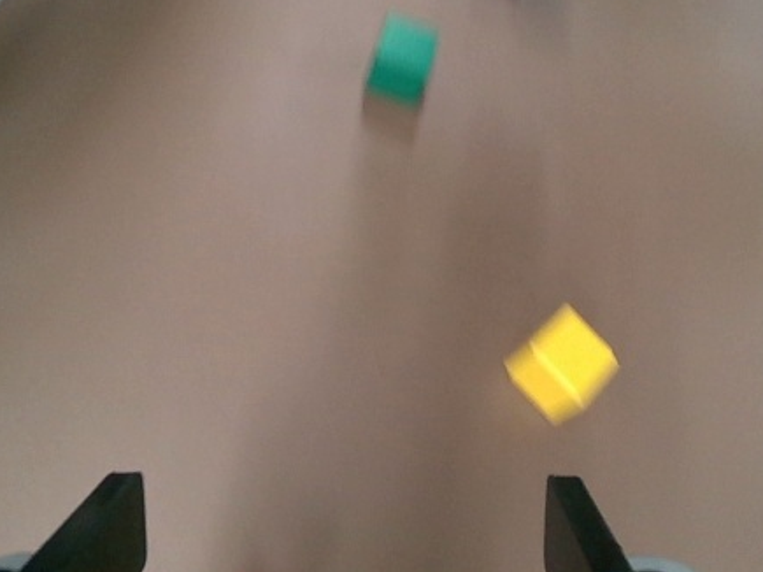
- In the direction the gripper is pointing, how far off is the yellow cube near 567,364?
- Approx. 0.328 metres.
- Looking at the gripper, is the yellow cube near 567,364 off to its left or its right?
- Right.
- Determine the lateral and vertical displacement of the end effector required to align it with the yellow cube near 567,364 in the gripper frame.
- 0.138 metres right and 0.063 metres down.
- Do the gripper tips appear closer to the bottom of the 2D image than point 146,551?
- No.
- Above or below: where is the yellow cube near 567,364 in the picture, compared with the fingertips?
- Above.
